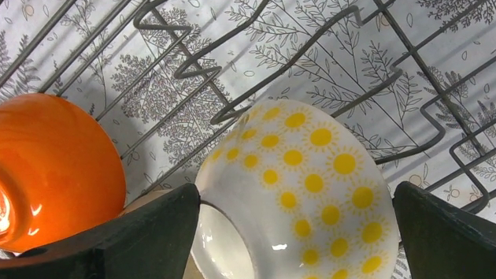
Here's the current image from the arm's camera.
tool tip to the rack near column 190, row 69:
140 mm.
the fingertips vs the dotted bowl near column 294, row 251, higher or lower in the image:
Higher.
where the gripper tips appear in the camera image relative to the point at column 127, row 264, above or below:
Above.
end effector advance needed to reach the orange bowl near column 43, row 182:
31 mm.
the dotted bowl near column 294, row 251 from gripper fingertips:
27 mm.
